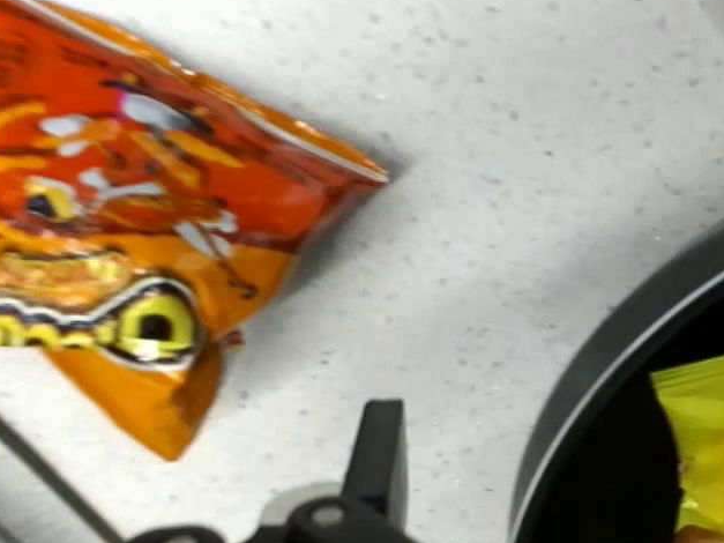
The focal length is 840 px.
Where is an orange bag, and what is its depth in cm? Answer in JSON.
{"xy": [136, 191], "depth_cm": 21.7}
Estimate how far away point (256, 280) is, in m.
0.225
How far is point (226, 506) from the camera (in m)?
0.317
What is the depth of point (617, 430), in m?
0.309
